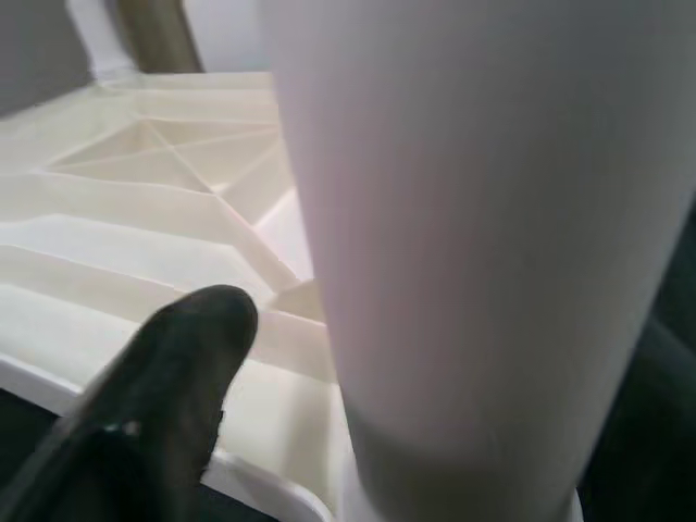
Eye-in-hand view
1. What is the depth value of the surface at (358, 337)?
6 cm
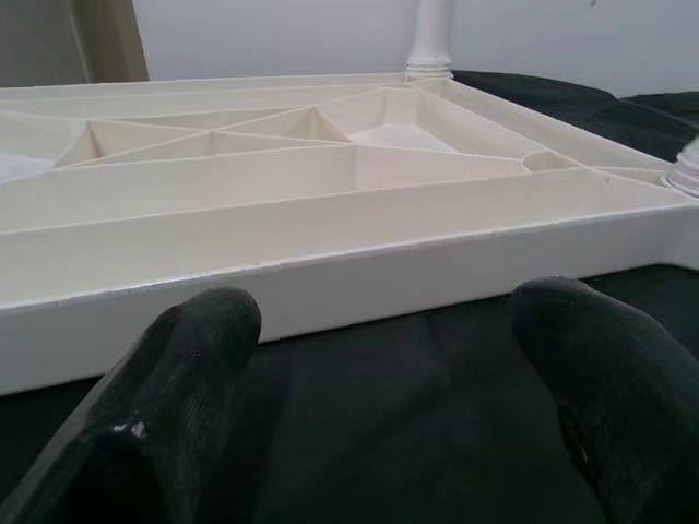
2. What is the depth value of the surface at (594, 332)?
7 cm
